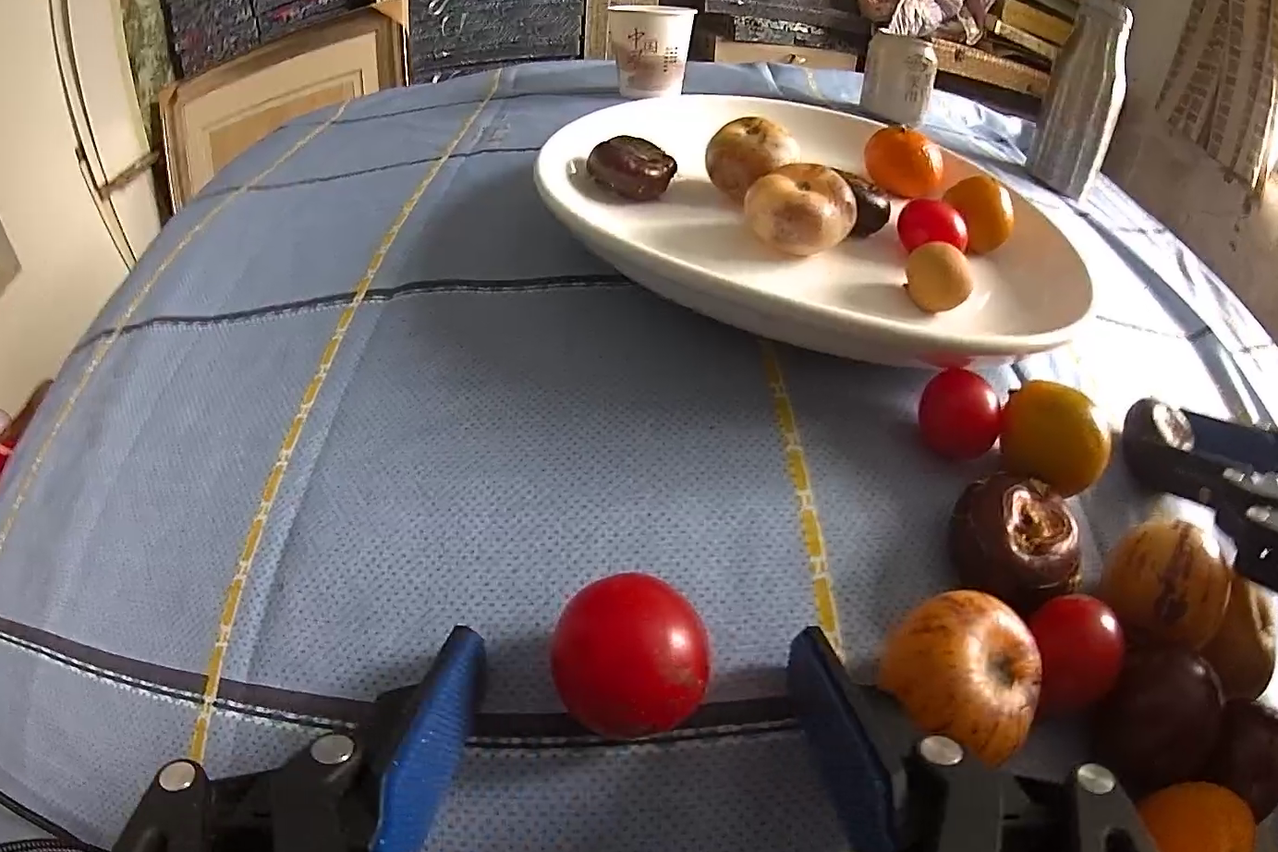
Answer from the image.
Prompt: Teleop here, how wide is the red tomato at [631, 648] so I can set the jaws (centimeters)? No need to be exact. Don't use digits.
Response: Three centimetres

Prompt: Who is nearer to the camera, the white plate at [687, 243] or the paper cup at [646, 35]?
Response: The white plate

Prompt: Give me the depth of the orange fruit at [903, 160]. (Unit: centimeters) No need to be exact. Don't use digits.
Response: Twenty-four centimetres

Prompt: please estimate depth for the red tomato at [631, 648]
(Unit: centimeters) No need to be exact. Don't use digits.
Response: Ten centimetres

